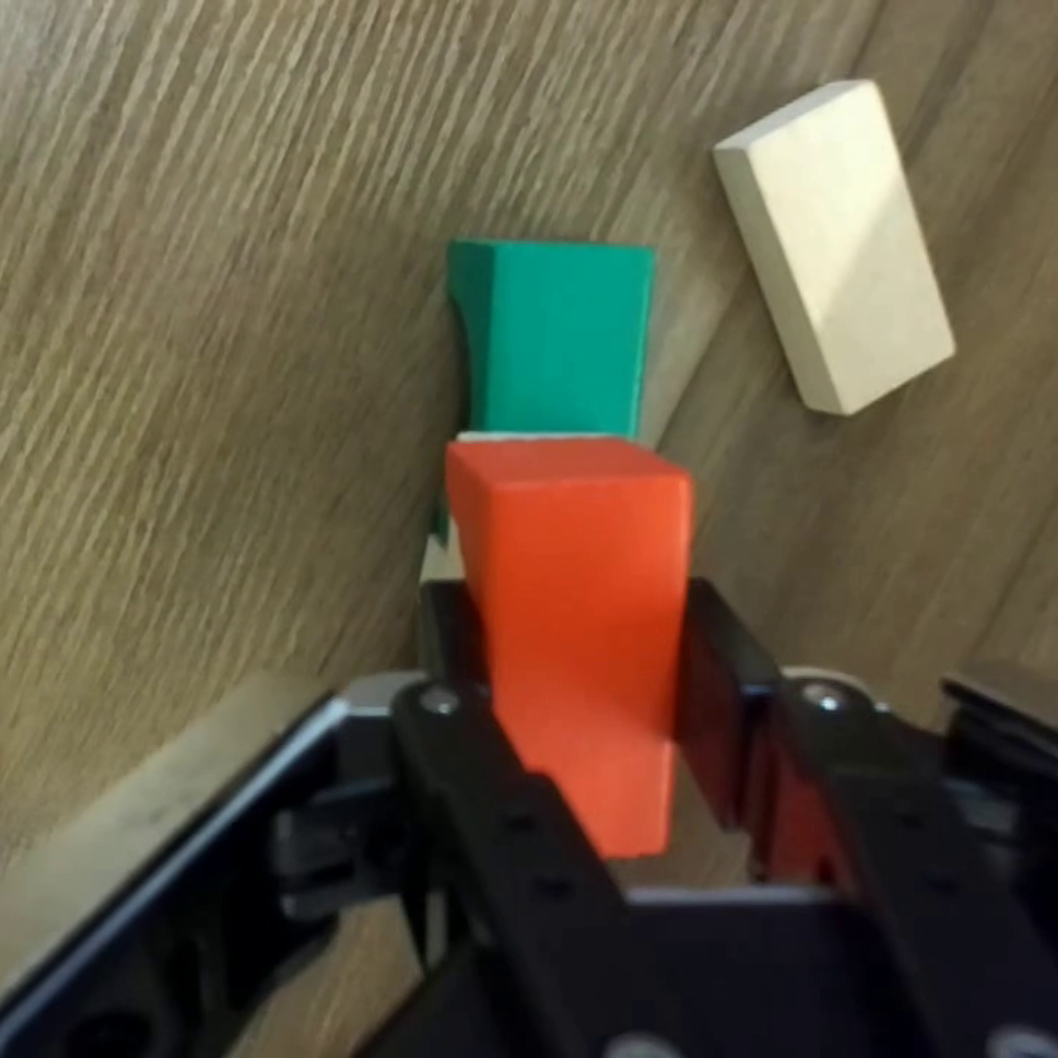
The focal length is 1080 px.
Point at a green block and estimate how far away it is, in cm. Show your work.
Location: (566, 338)
Edge pixels: (460, 335), (647, 340)
Apparent size = √((647 − 460)² + (340 − 335)²) = 187 px
True size ≈ 3.3 cm
Depth = focal length × true size ÷ apparent size = 1080 × 3.3 ÷ 187 = 19.1 cm
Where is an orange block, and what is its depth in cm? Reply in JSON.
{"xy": [588, 645], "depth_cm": 15.8}
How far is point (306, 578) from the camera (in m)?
0.223
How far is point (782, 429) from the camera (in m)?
0.236
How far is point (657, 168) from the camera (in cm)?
21.4
